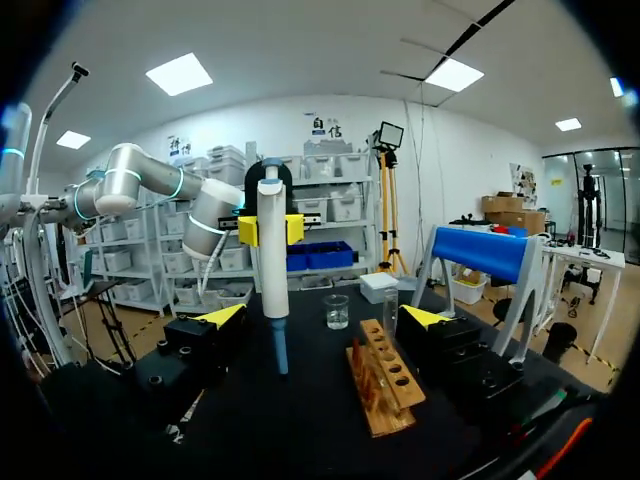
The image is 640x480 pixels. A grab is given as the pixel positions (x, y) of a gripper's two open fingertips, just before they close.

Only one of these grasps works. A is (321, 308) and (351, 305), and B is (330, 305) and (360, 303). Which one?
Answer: A

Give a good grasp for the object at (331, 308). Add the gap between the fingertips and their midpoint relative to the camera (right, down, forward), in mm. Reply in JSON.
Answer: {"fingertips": [[321, 310], [352, 307]], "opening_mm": 85, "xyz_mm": [34, 206, 551]}

